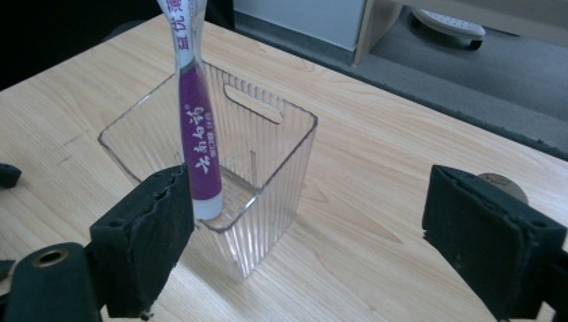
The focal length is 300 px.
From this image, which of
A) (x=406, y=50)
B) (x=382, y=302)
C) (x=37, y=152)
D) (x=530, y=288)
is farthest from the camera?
(x=406, y=50)

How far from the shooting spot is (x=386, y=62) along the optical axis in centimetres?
146.7

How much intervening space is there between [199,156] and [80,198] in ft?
0.484

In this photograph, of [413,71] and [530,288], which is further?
[413,71]

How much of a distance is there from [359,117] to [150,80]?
27.3 centimetres

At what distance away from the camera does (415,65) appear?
145.3 cm

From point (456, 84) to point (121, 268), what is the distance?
1.599m

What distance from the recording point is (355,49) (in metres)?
1.398

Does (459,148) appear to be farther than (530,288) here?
Yes

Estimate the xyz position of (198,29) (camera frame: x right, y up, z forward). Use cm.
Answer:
(-5.4, 8.3, 18.4)

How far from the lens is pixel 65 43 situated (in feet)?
4.119

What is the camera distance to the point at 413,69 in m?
1.432

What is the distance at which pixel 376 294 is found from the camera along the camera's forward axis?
0.225m

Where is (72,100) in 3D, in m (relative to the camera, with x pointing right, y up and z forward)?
(-0.260, 0.074, 0.358)

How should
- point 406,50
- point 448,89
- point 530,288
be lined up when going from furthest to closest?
point 406,50 > point 448,89 > point 530,288

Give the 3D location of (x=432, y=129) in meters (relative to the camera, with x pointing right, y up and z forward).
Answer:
(0.171, 0.037, 0.339)

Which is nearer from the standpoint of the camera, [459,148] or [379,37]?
[459,148]

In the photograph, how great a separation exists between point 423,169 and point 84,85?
0.423 m

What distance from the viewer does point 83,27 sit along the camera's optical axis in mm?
1277

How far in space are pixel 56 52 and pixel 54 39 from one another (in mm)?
53

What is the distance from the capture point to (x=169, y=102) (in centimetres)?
21.3

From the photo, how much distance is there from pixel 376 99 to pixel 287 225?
0.212 metres

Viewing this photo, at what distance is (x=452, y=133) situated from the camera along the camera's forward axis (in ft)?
1.099
